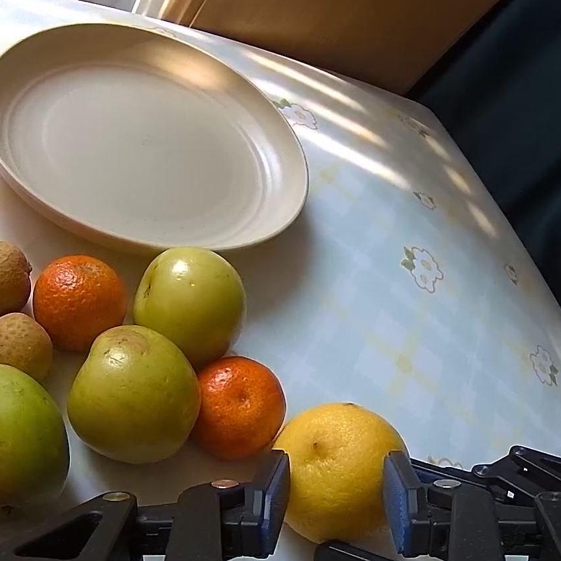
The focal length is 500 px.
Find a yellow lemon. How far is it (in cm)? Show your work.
Pixel: (337, 446)
Opposite edges: (332, 404), (354, 539)
Apparent size = √((354 − 332)² + (539 − 404)²) = 137 px
True size ≈ 5.0 cm
Depth = focal length × true size / apparent size = 500 × 5.0 / 137 = 18.2 cm
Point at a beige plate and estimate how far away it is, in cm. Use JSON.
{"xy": [124, 132], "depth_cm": 23.9}
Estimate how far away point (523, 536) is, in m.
0.094
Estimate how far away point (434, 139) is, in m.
0.532
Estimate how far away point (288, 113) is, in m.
0.363
